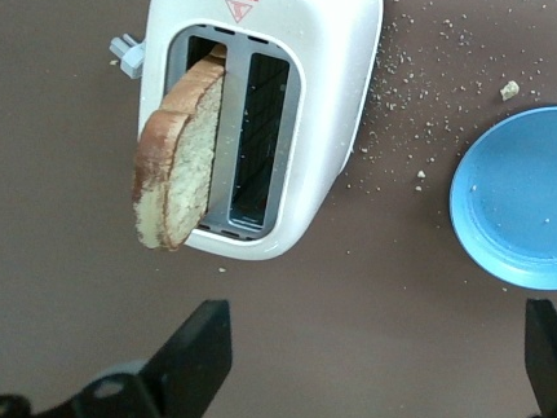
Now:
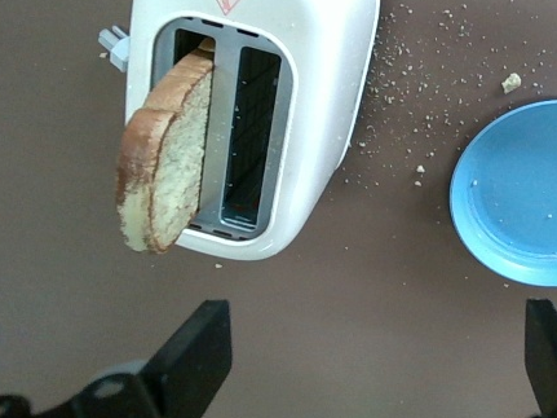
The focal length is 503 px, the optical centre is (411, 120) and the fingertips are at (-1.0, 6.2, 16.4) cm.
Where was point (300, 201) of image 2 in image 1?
[305, 203]
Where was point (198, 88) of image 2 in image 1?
[210, 92]
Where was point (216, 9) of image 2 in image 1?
[228, 17]
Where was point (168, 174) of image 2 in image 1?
[181, 173]
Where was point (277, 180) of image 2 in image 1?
[284, 182]
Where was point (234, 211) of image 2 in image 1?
[241, 212]
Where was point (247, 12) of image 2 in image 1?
[258, 20]
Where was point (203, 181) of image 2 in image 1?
[212, 183]
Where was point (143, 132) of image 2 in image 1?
[160, 133]
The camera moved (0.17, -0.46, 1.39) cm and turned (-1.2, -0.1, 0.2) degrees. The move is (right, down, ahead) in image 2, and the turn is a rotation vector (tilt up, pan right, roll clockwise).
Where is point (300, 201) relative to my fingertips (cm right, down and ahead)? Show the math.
Same point in image 1: (305, 203)
Lens distortion: small
Corrected for the turn = (305, 203) rotated by (1.2, 0.1, -0.2) degrees = (307, 193)
Shift in y = 193 - 201 = -8 px, too small to triangulate
Estimated depth ≈ 33.8 cm
Right of the camera = (x - centre x) × depth / focal length = (300 - 411) × 33.8 / 503 = -7.5 cm
Down from the camera = (y - centre y) × depth / focal length = (201 - 120) × 33.8 / 503 = 5.4 cm
From the fingertips = (right, down, depth) - fingertips = (-7.5, 5.4, 33.8) - (-1.0, 6.2, 16.4) = (-6.5, -0.8, 17.4) cm
Between the fingers? no
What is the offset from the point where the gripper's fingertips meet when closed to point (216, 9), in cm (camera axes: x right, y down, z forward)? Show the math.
Same point in image 1: (228, 17)
Lens distortion: small
Corrected for the turn = (228, 17) rotated by (1.2, 0.1, -0.2) degrees = (228, 7)
Shift in x = 228 - 216 = 12 px
Pixels from centre = 228 - 411 = -183 px
Depth = (focal length × move right - pixels from centre × move ahead) / shift = (503 × 0.17 - (-183) × 1.39) / 12 = (85.51 - (-254.37)) / 12 = 339.88 / 12 = 28.3 cm
Right of the camera = (x - centre x) × depth / focal length = (216 - 411) × 28.3 / 503 = -11.0 cm
Down from the camera = (y - centre y) × depth / focal length = (9 - 120) × 28.3 / 503 = -6.2 cm
From the fingertips = (right, down, depth) - fingertips = (-11.0, -6.2, 28.3) - (-1.0, 6.2, 16.4) = (-10.0, -12.4, 11.9) cm
Between the fingers? no
